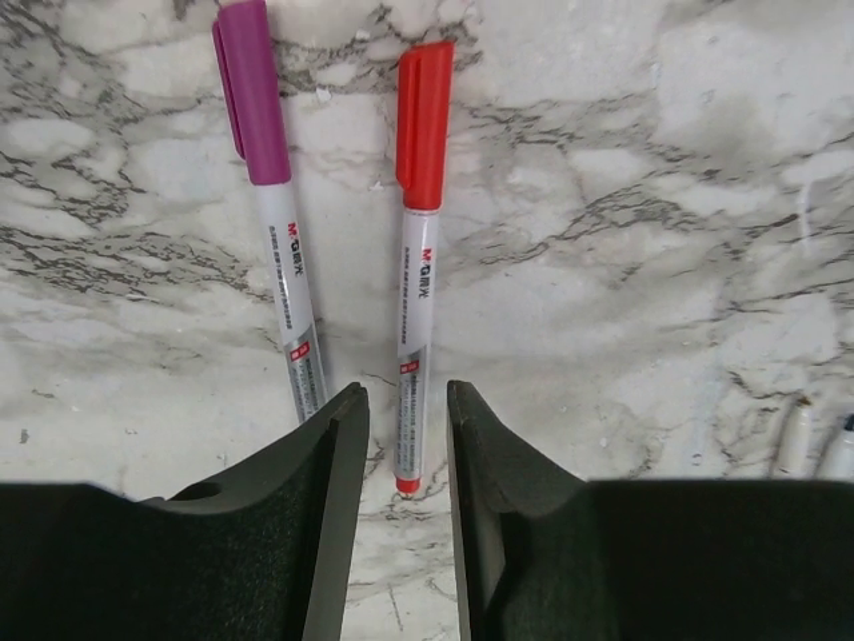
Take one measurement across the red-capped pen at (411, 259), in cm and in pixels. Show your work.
Physical size ≈ 14.0 cm
Edge pixels: (396, 489), (427, 44)
Size in the image = √((427 − 396)² + (489 − 44)²) = 446 px
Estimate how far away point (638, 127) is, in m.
0.15
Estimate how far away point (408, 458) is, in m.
0.18
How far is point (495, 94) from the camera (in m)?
0.14
